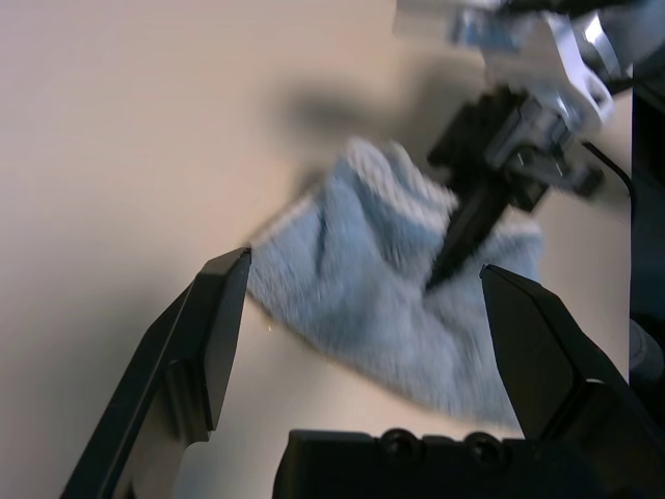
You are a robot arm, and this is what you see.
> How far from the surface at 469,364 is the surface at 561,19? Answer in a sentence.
Taking depth into account, the surface at 561,19 and the surface at 469,364 are 6.6 inches apart.
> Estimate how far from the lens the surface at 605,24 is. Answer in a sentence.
The estimated depth of the surface at 605,24 from the camera is 7.7 inches.
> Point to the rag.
364,292
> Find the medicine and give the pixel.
The camera can't see the medicine from here.
